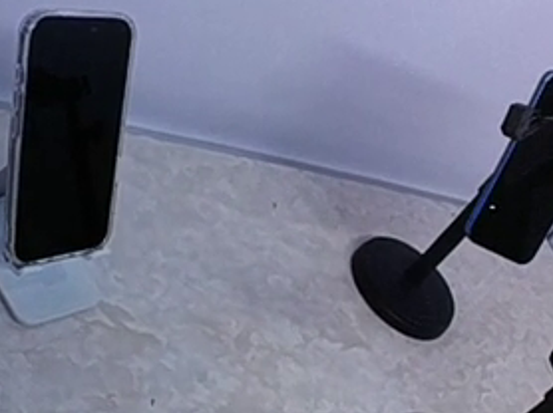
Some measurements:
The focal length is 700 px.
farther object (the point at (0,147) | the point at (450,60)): point at (450,60)
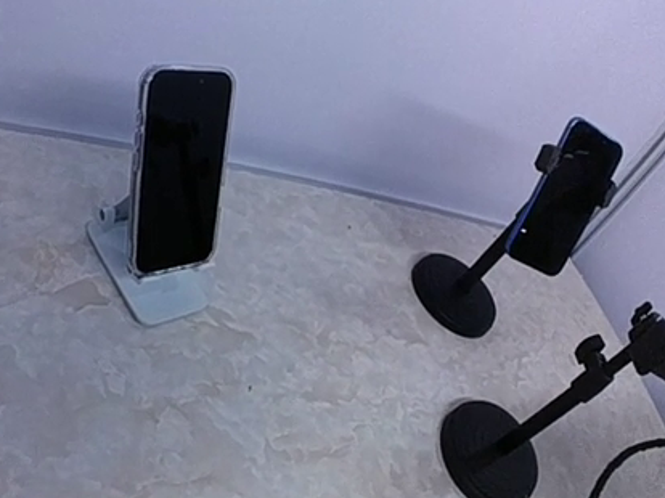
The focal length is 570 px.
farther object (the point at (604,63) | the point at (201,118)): point at (604,63)
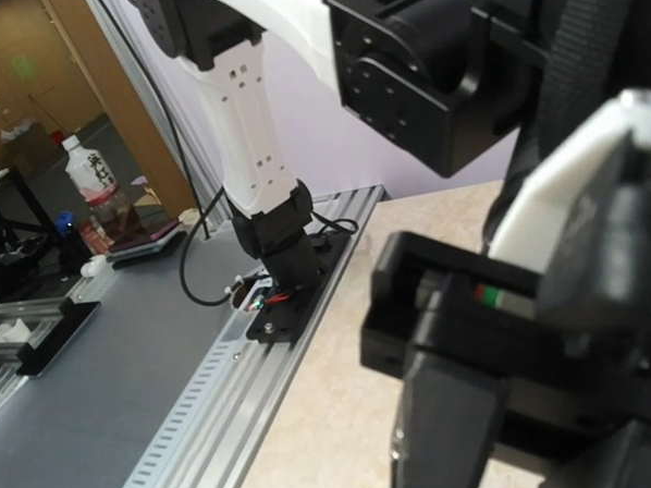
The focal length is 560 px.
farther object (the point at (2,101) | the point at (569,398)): point at (2,101)
